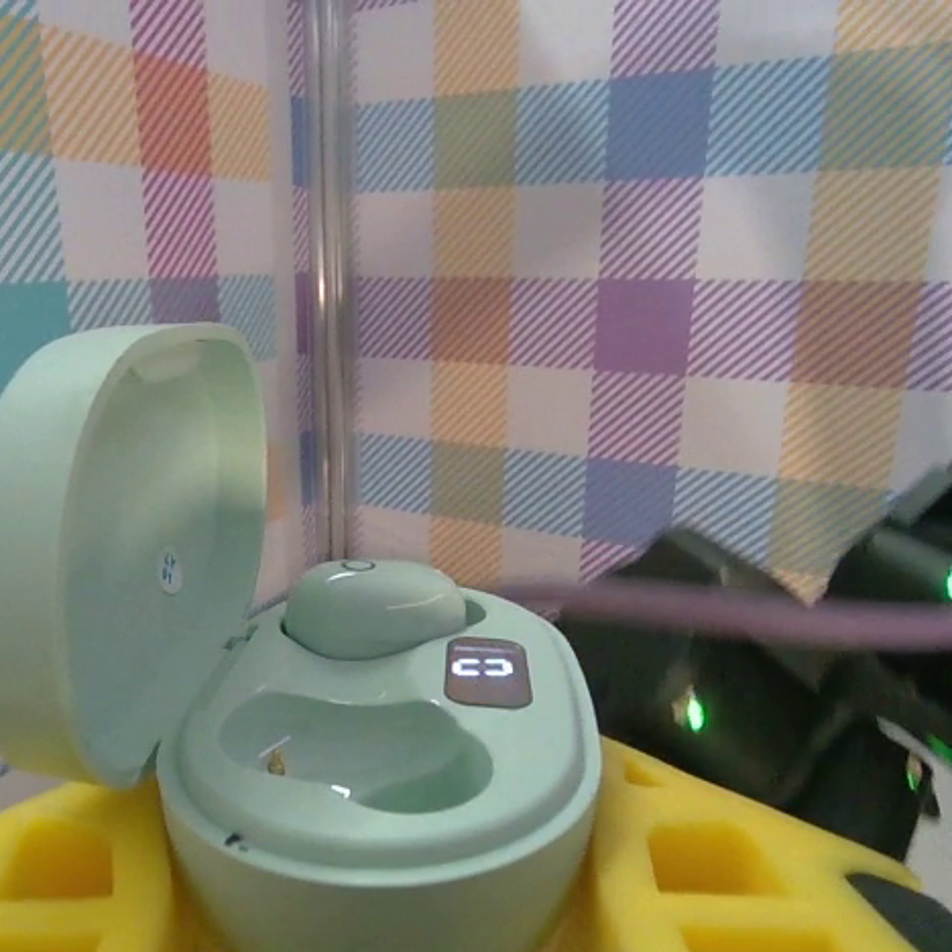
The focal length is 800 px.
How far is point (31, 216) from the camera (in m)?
0.570
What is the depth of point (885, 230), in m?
0.646
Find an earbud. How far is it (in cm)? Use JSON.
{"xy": [352, 609], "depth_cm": 8.7}
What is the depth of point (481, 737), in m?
0.069
